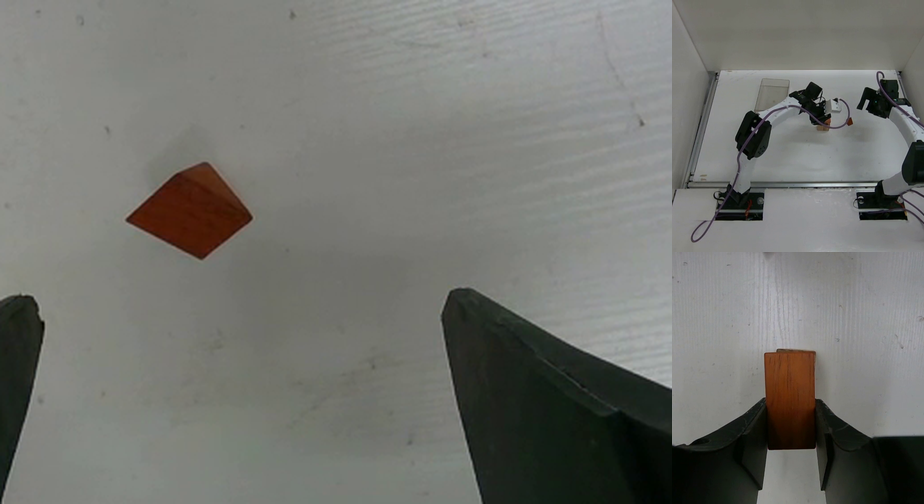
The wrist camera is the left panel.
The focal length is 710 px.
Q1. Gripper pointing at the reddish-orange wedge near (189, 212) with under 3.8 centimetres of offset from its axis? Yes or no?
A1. No

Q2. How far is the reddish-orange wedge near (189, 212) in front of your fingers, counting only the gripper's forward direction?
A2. 8.9 centimetres

